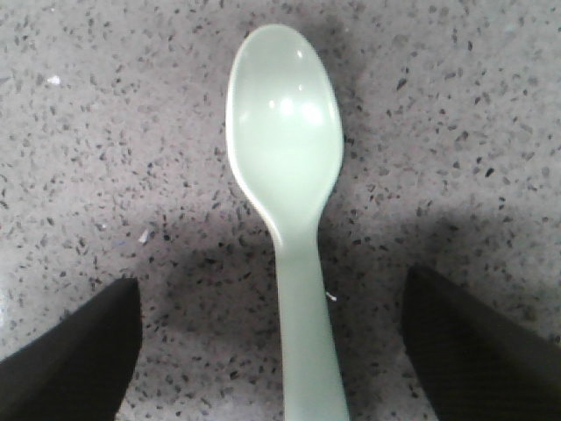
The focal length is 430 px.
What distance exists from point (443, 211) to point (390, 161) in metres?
0.022

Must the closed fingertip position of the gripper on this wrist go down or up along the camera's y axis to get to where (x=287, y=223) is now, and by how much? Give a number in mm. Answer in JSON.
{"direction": "up", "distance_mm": 21}

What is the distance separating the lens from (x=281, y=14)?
139 mm

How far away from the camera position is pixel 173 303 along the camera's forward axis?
14.3 centimetres

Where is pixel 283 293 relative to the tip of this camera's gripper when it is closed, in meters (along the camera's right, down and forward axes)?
(0.004, 0.000, 0.010)

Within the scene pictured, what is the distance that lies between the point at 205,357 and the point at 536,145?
12.3cm

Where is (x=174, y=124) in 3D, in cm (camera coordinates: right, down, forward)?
(-3.1, -2.2, 14.3)

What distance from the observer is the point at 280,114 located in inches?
5.07

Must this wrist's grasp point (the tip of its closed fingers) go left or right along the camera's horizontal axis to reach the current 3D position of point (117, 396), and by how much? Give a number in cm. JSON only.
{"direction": "left", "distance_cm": 3.2}

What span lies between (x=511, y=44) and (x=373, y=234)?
0.072 meters

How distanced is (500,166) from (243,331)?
0.313ft

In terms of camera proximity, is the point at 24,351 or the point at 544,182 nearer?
the point at 24,351

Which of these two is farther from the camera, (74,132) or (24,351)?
(74,132)

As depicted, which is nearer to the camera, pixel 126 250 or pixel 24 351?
pixel 24 351

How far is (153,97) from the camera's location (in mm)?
144

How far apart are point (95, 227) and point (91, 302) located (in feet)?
0.168

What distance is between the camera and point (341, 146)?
12.9cm

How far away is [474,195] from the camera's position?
5.30 inches

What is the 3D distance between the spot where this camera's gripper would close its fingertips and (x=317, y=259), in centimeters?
2.0

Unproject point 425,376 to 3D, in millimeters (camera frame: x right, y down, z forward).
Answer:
(37, 44, 103)

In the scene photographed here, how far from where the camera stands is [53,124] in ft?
0.484

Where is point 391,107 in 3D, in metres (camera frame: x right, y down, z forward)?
(0.038, -0.027, 0.137)

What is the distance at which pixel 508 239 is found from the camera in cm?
13.4

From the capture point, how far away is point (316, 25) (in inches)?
5.46

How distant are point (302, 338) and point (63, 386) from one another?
0.076m
